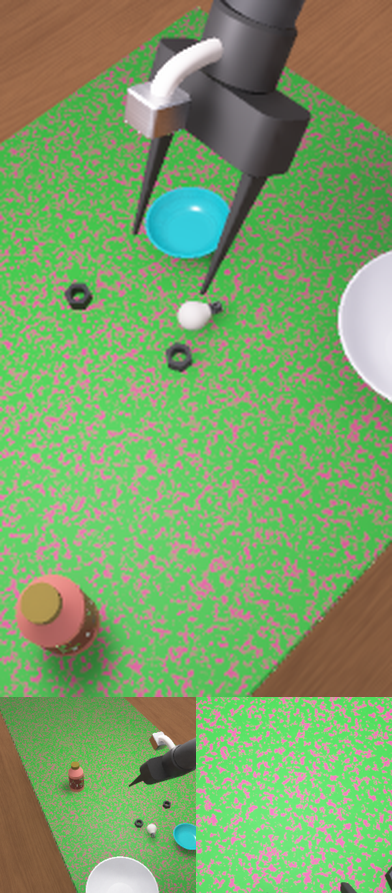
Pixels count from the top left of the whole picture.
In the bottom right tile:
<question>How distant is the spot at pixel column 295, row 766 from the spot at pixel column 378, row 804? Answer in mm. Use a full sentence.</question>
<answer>The direct distance between the spot at pixel column 378, row 804 and the spot at pixel column 295, row 766 works out to 99 millimetres.</answer>
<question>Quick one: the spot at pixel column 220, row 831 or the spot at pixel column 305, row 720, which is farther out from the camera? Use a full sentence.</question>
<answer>As for the spot at pixel column 305, row 720 and the spot at pixel column 220, row 831, the farther away is the spot at pixel column 305, row 720.</answer>
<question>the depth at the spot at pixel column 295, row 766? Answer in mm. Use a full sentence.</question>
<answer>The image puts the spot at pixel column 295, row 766 at a depth of 377 millimetres.</answer>
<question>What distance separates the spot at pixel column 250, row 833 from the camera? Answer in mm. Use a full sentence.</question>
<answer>The z-distance from the camera to the spot at pixel column 250, row 833 is 345 millimetres.</answer>
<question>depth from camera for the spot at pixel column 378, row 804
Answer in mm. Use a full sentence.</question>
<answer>The camera sees the spot at pixel column 378, row 804 at a depth of 370 millimetres.</answer>
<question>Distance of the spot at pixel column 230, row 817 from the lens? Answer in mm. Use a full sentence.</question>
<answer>In camera coordinates, the spot at pixel column 230, row 817 has a depth of 349 millimetres.</answer>
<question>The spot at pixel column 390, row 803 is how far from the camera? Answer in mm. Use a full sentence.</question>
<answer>From the viewpoint of this photo, the spot at pixel column 390, row 803 is 371 millimetres away.</answer>
